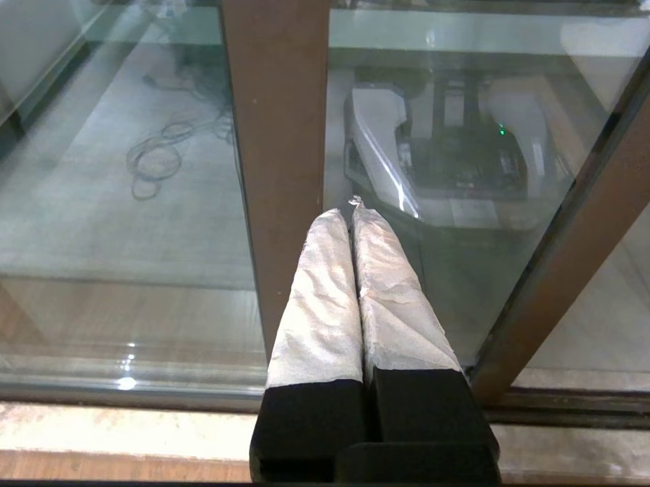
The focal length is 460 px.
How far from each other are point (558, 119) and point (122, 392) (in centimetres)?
101.0

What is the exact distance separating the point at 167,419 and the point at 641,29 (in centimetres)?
104.9

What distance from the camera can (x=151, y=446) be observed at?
974 mm

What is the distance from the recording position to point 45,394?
1.020 m

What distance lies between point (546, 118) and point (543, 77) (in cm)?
5.2

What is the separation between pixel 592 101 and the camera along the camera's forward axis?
45.5cm

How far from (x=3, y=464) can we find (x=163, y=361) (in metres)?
0.421

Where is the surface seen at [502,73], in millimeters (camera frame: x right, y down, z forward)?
(165, -159, 432)

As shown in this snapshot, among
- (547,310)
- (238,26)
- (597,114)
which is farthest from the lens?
(547,310)

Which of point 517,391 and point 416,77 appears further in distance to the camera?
point 517,391

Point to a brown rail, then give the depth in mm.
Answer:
(278, 130), 405 mm

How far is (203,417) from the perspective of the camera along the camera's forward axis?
99.3 cm

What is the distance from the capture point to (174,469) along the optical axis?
940mm

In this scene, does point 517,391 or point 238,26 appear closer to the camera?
point 238,26

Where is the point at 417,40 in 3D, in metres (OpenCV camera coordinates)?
(0.080, -0.176, 0.398)

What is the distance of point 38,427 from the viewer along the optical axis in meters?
0.990

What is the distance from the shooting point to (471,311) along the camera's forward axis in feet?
2.541

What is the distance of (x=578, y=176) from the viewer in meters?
0.534

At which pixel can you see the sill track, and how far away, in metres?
(67,382), 1.020 metres
